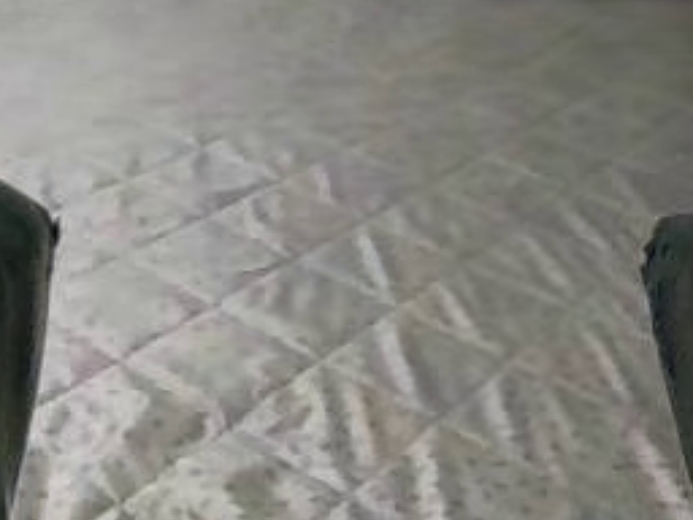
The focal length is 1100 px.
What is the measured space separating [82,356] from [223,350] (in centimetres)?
9.8

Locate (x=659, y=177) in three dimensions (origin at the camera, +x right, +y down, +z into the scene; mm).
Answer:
(296, -80, 1076)

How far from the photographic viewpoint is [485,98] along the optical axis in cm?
119.5

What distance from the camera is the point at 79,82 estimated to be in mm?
1131

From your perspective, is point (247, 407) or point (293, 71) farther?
point (293, 71)

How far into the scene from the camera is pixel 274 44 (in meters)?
1.268

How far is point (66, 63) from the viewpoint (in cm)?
116.8

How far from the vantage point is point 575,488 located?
70.2cm

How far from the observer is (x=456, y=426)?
738 millimetres

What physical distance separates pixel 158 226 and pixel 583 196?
1.286ft

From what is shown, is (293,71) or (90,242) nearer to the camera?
(90,242)

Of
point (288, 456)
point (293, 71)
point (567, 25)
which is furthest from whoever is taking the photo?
point (567, 25)

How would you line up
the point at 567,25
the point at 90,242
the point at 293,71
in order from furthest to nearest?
the point at 567,25, the point at 293,71, the point at 90,242

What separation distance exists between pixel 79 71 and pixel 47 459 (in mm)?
587

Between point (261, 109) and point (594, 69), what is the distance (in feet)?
1.373

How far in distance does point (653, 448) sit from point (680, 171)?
1.373 ft

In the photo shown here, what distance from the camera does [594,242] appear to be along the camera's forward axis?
3.145 feet

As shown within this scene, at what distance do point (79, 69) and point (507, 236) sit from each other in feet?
1.656

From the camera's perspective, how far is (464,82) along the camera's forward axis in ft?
4.020

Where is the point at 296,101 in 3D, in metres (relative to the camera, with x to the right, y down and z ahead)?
(-0.054, -0.165, 1.141)

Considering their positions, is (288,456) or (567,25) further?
(567,25)

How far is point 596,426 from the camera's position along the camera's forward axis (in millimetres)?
755

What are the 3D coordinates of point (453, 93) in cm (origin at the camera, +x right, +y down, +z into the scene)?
(11.3, -18.1, 120.0)
